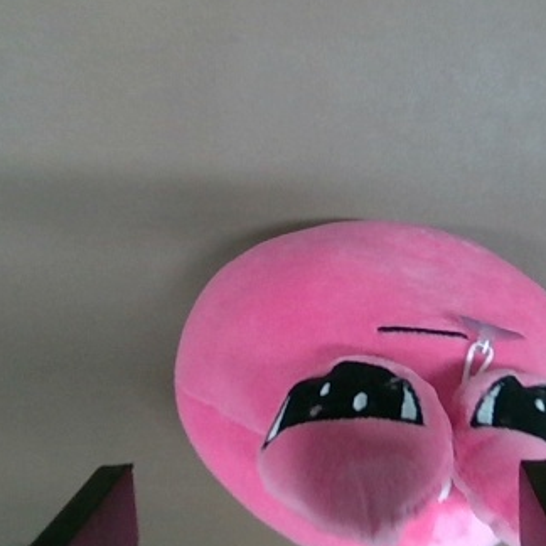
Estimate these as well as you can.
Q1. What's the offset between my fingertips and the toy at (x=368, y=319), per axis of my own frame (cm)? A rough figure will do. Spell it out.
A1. right one centimetre, up two centimetres, forward eight centimetres

